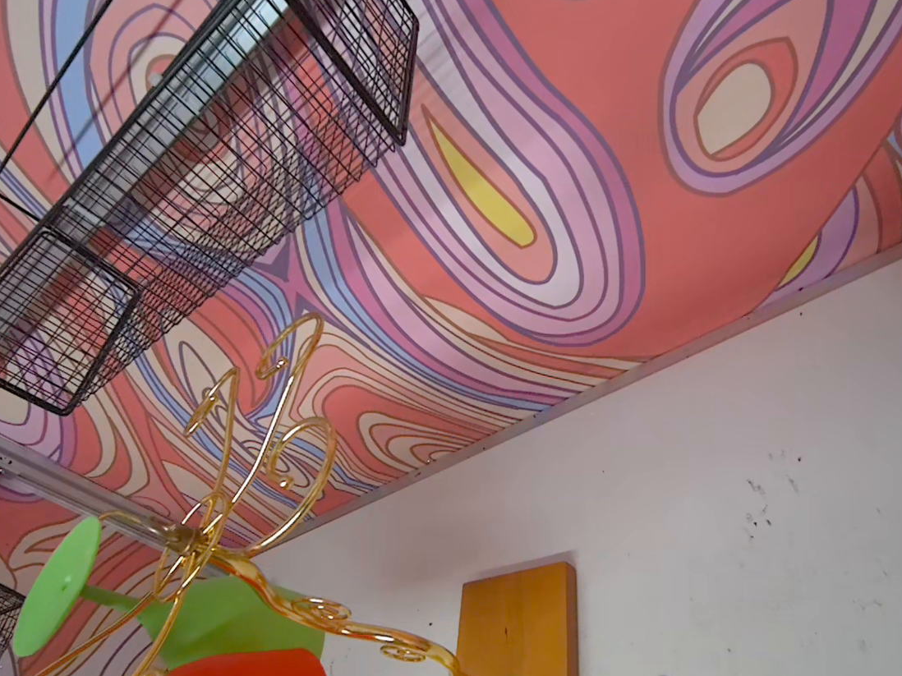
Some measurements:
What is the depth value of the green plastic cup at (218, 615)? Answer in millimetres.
375 millimeters.
